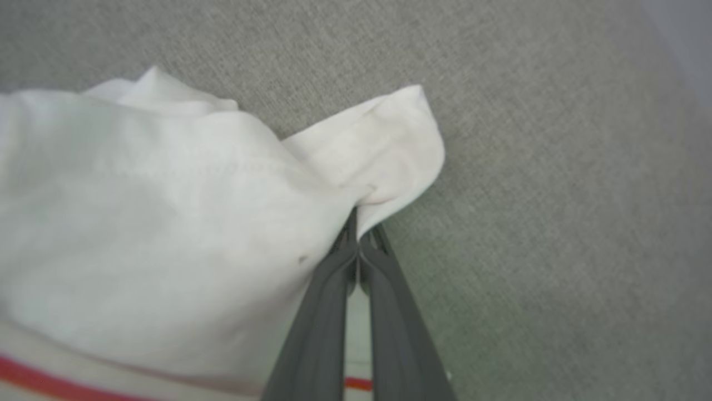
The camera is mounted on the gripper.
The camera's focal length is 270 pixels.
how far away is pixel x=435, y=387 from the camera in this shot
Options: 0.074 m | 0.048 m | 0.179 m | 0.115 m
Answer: 0.048 m
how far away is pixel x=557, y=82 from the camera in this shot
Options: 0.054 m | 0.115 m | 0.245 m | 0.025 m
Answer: 0.115 m
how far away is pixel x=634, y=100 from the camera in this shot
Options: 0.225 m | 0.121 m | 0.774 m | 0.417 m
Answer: 0.121 m
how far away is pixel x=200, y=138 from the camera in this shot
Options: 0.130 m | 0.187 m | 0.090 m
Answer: 0.090 m
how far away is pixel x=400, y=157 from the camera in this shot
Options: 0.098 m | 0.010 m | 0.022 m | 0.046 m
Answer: 0.098 m
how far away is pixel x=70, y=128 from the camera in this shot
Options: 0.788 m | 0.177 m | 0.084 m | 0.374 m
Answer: 0.084 m
